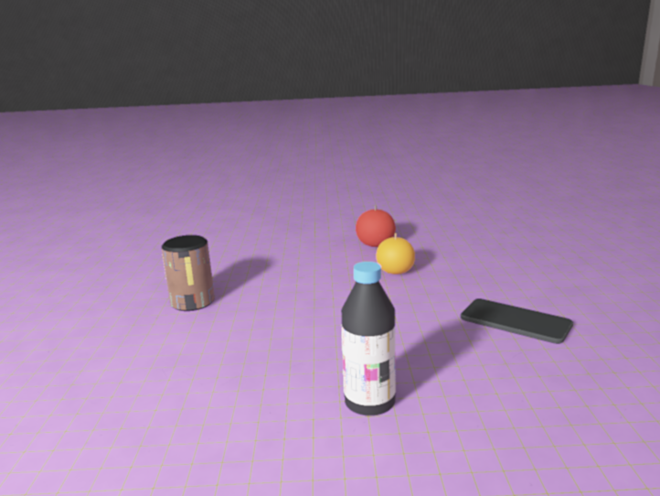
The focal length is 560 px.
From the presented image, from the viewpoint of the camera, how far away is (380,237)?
112.1 centimetres

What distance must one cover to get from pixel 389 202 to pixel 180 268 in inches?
28.11

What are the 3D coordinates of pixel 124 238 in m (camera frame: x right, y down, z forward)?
(-0.469, -0.022, 1.279)

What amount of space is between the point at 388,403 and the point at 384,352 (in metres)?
0.07

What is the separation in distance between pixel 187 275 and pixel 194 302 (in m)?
0.05

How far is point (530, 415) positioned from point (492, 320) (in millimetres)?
210

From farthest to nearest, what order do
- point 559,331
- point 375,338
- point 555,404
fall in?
point 559,331 → point 555,404 → point 375,338

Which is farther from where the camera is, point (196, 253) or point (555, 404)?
point (196, 253)

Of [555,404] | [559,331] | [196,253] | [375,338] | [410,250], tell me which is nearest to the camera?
[375,338]

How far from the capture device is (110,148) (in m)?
2.42

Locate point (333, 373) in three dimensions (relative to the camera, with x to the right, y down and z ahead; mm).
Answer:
(4, 164, 730)

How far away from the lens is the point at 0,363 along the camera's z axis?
0.79m

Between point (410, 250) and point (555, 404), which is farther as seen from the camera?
point (410, 250)

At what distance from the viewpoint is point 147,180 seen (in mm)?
1815

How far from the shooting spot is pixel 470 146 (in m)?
2.12

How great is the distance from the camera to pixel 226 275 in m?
1.05

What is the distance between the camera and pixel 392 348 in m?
0.63

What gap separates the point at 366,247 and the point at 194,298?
397mm

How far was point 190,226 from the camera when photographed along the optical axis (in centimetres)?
134.3

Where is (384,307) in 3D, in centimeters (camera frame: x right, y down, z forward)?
(5.9, 6.4, 61.1)

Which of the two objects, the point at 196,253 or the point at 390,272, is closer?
the point at 196,253

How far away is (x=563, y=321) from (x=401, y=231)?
19.26 inches

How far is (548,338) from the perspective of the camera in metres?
0.78
